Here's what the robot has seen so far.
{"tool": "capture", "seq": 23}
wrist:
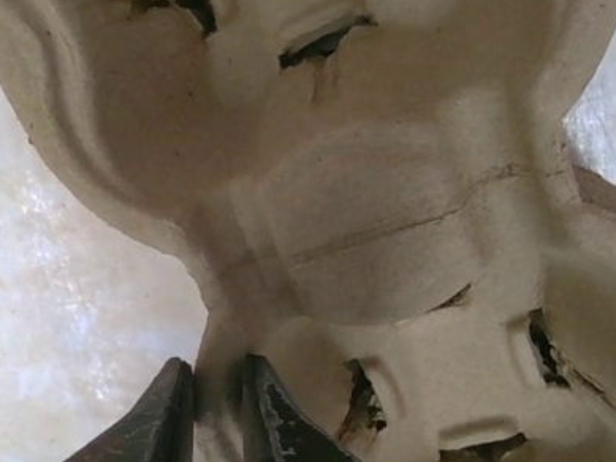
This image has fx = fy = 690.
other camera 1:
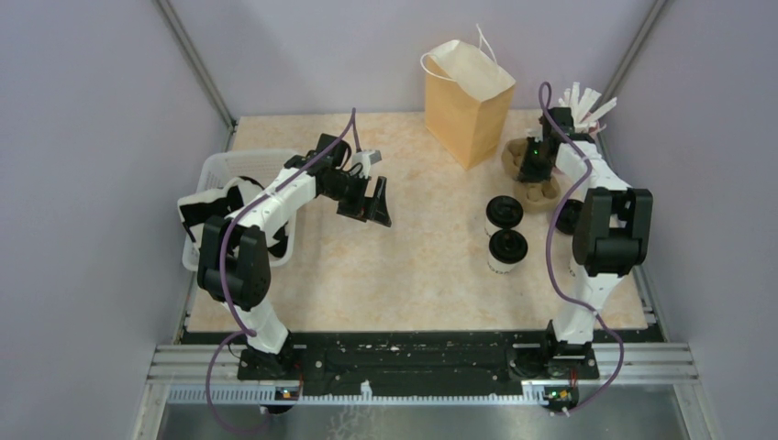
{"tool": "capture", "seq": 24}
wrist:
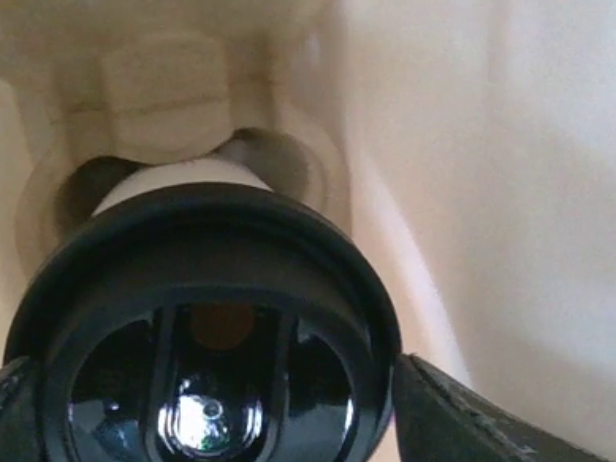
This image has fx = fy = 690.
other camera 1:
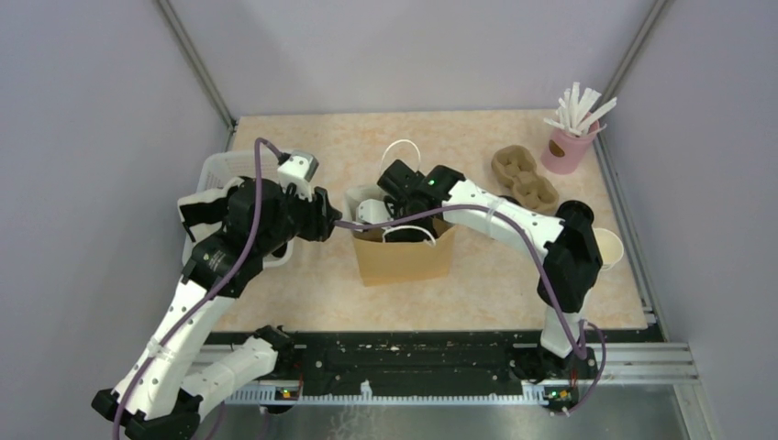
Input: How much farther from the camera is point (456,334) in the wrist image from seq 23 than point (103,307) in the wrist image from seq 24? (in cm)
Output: 2.9
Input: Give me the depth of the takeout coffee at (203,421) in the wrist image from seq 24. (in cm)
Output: 13.9
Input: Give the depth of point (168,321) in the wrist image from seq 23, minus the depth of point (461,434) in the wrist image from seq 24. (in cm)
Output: 11.4
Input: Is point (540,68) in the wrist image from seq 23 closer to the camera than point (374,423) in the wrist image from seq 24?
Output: Yep
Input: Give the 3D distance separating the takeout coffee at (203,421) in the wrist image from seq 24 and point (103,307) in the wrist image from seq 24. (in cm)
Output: 3.3
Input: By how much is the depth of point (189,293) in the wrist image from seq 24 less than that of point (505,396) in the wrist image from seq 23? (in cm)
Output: 3.3
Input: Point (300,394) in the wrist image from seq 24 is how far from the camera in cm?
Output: 14.0
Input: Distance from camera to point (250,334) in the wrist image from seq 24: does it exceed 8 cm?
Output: Yep
